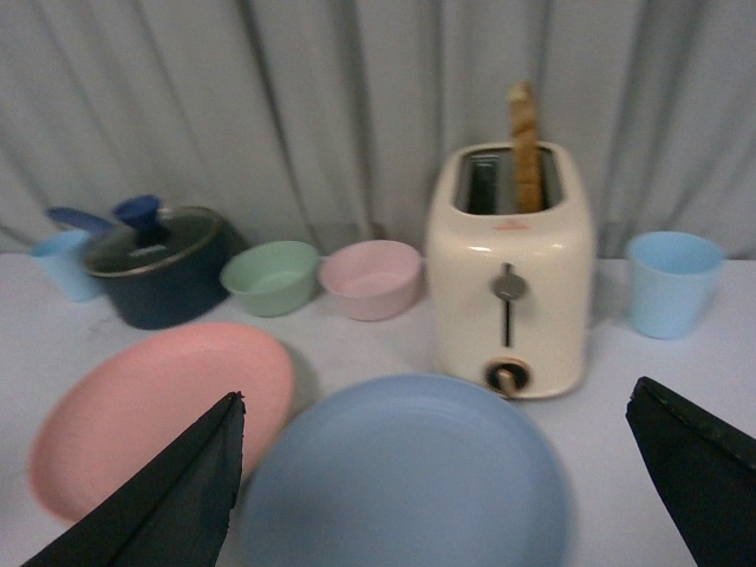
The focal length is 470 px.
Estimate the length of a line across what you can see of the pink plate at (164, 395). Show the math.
True span ~ 22.8 cm
Opposite edges: (30, 451), (294, 379)
Span in the image = sqrt((294 - 30)**2 + (451 - 379)**2) = 274 px
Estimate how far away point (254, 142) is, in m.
0.553
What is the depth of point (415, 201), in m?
0.552
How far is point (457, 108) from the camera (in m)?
0.467
